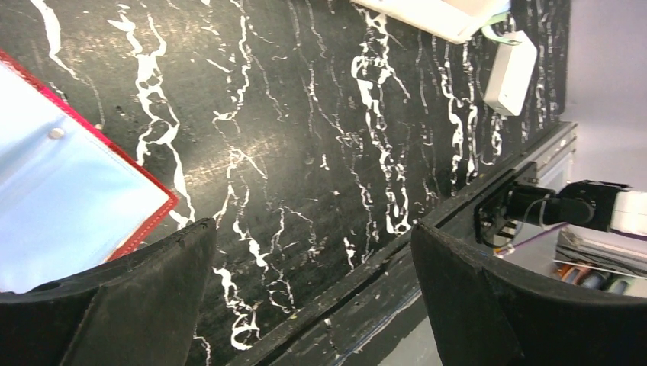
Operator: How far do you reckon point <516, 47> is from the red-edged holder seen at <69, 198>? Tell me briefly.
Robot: They're about 535 mm apart.
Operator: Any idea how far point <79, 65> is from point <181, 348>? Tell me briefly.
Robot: roughly 177 mm
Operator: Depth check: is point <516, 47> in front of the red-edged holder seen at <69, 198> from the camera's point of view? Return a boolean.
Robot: false
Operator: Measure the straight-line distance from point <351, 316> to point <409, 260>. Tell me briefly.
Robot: About 110 mm.
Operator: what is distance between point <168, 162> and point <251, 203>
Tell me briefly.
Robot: I'd say 74 mm.
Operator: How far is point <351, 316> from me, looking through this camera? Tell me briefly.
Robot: About 384 mm from the camera.
